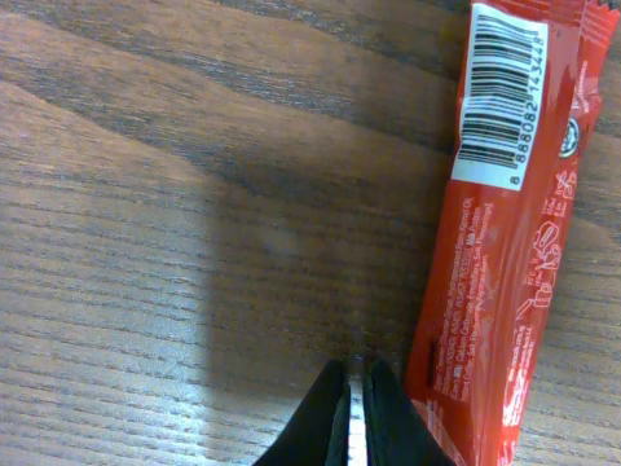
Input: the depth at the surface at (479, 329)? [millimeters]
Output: The camera is 80 millimeters from the surface at (479, 329).
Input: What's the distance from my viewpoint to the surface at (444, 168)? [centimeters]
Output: I'd say 8.9 centimeters.
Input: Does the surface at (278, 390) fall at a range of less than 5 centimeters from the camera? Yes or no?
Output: No
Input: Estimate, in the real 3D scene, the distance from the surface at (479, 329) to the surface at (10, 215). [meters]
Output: They're about 0.104 meters apart.
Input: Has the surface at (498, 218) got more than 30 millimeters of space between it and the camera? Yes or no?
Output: Yes
